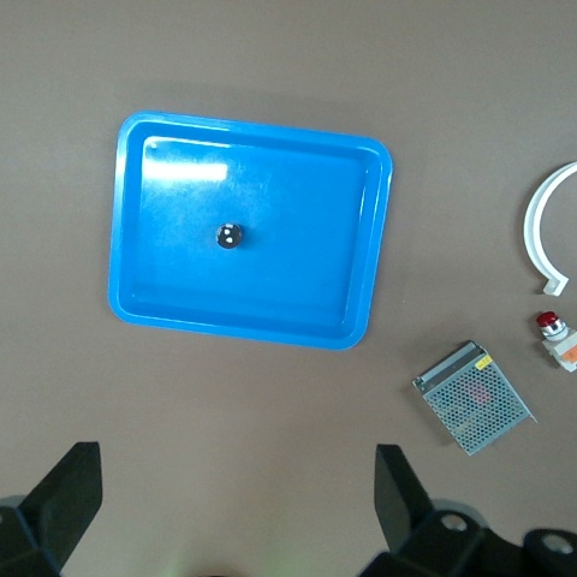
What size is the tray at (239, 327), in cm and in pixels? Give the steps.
True size ≈ 33.6 cm
Opposite edges: (113, 213), (380, 247)
Apparent size = √((380 − 113)² + (247 − 213)²) = 269 px
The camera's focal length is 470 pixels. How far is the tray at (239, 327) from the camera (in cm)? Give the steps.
Distance from the camera = focal length × true size ÷ apparent size = 470 × 33.6 ÷ 269 = 58.7 cm
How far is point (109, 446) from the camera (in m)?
0.665
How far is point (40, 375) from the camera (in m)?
0.647
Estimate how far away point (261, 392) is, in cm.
64.6
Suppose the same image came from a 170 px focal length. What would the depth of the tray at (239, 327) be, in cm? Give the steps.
Distance from the camera = focal length × true size ÷ apparent size = 170 × 33.6 ÷ 269 = 21.2 cm
